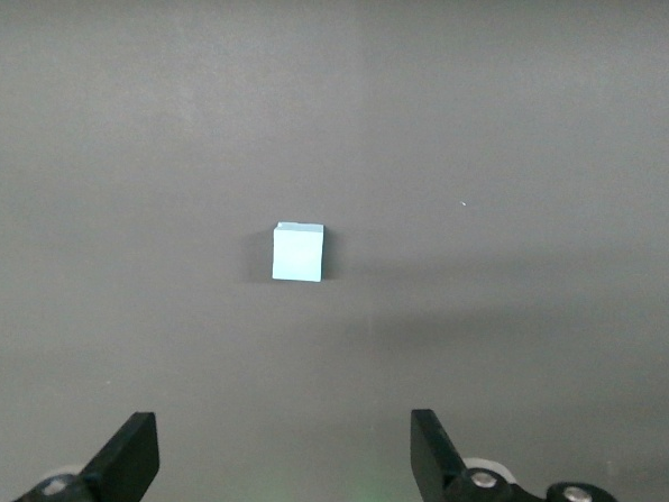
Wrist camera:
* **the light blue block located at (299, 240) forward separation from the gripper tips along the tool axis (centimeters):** 36
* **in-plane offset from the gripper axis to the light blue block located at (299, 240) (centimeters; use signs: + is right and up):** (-1, 7)
